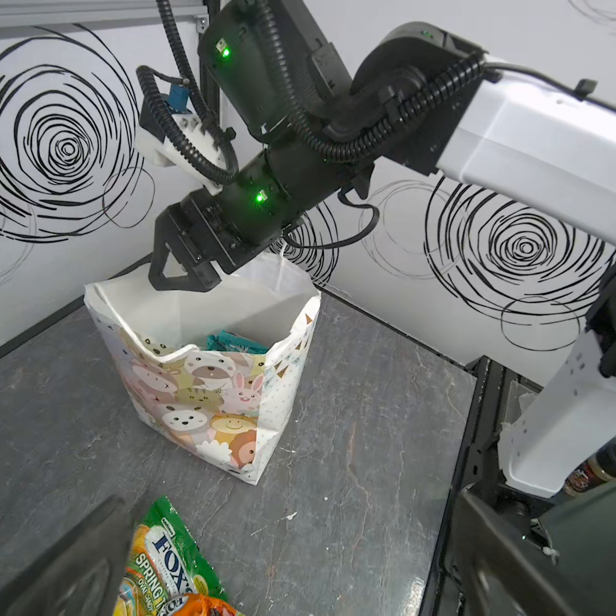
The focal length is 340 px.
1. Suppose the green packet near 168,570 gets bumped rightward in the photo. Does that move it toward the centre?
yes
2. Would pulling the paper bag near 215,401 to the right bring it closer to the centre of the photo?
yes
